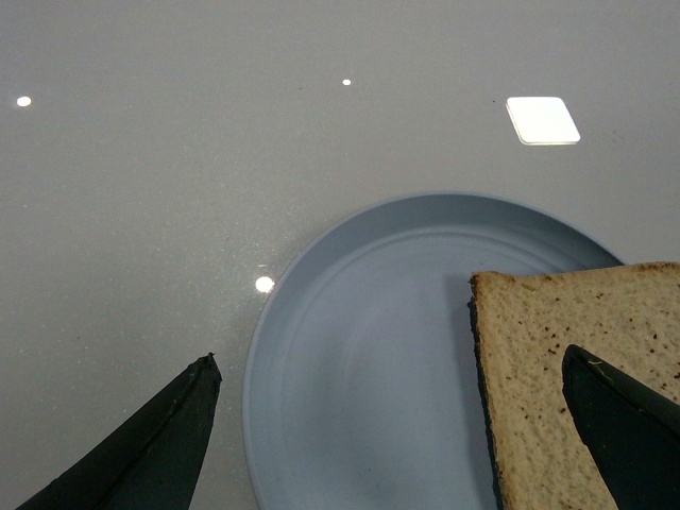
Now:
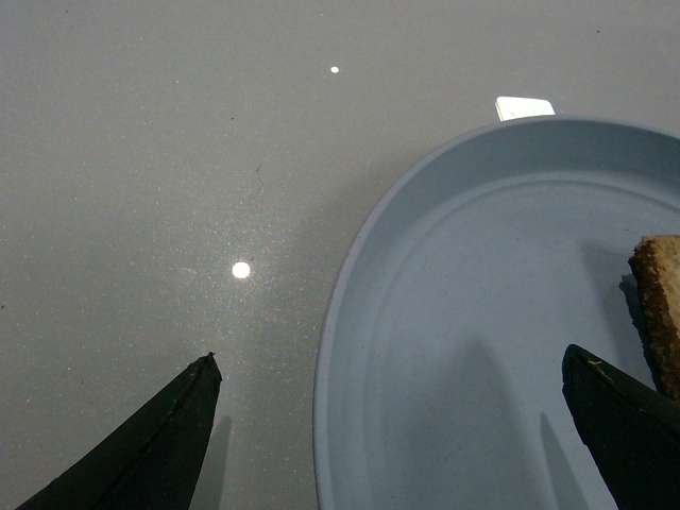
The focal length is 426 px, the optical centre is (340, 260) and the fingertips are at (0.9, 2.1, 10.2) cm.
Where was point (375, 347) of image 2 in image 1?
[291, 356]
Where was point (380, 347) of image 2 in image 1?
[295, 356]
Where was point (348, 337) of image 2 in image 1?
[270, 350]
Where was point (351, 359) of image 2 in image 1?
[273, 364]
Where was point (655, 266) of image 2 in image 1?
[473, 292]
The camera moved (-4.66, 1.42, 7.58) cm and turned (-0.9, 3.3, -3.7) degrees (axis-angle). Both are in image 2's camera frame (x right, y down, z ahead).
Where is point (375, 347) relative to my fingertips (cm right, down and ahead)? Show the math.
Same point in image 1: (291, 356)
Lens distortion: small
Corrected for the turn = (291, 356) rotated by (0.9, -3.3, 3.7) degrees = (260, 346)
Shift in x = 260 - 375 = -115 px
Pixels from centre = 260 - 340 = -80 px
Depth = (focal length * move right - pixels from centre * move ahead) / shift = (426 * (-4.66) - (-80) * 7.58) / (-115) = (-1985.16 - (-606.4)) / (-115) = -1378.76 / (-115) = 12.0 cm
Right of the camera = (x - centre x) * depth / focal length = (375 - 340) * 12.0 / 426 = 1.0 cm
Down from the camera = (y - centre y) * depth / focal length = (347 - 260) * 12.0 / 426 = 2.5 cm
Offset = (right, down, depth) - fingertips = (1.0, 2.5, 12.0) - (0.9, 2.1, 10.2) = (0.1, 0.4, 1.8) cm
Between the fingers? maybe
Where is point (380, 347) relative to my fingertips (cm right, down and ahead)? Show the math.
Same point in image 1: (295, 356)
Lens distortion: small
Corrected for the turn = (295, 356) rotated by (0.9, -3.3, 3.7) degrees = (264, 346)
Shift in x = 264 - 380 = -116 px
Pixels from centre = 264 - 340 = -76 px
Depth = (focal length * move right - pixels from centre * move ahead) / shift = (426 * (-4.66) - (-76) * 7.58) / (-116) = (-1985.16 - (-576.08)) / (-116) = -1409.08 / (-116) = 12.1 cm
Right of the camera = (x - centre x) * depth / focal length = (380 - 340) * 12.1 / 426 = 1.1 cm
Down from the camera = (y - centre y) * depth / focal length = (347 - 260) * 12.1 / 426 = 2.5 cm
Offset = (right, down, depth) - fingertips = (1.1, 2.5, 12.1) - (0.9, 2.1, 10.2) = (0.2, 0.4, 1.9) cm
Between the fingers? no
